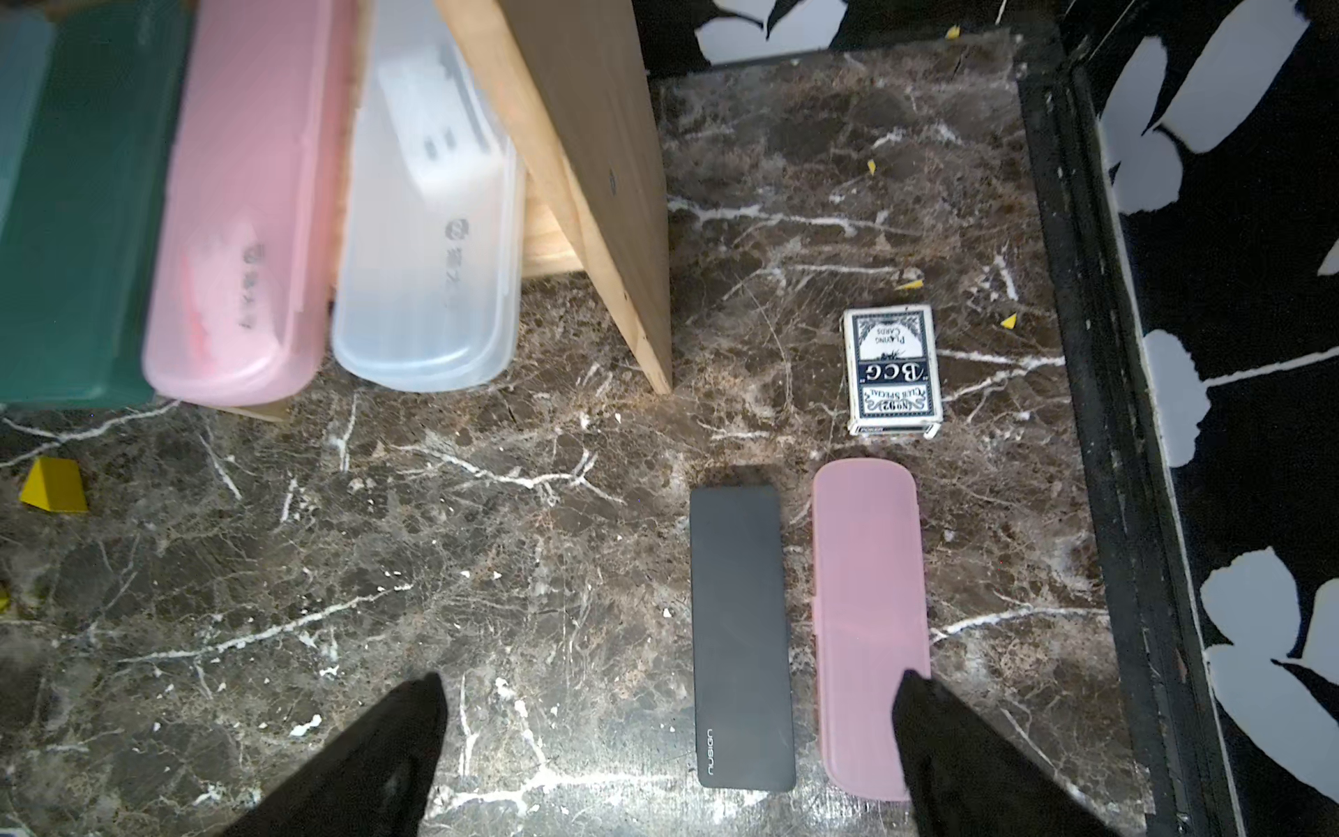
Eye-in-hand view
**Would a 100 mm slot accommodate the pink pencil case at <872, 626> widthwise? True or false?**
True

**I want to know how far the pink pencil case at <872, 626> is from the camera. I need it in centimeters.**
34.1 cm

